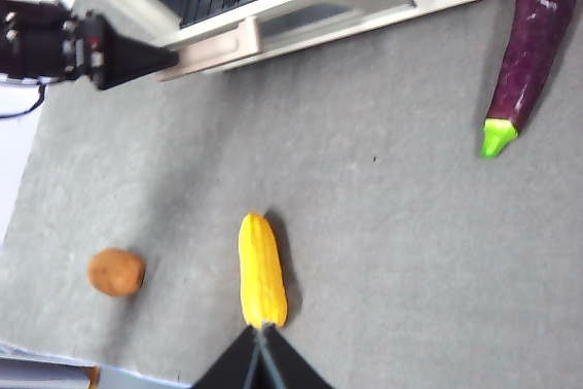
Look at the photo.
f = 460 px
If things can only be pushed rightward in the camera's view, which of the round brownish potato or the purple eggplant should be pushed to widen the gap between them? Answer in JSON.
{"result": "the purple eggplant"}
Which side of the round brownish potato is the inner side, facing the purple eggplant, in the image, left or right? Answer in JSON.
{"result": "right"}
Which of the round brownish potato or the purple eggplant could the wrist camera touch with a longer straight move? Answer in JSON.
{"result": "the round brownish potato"}
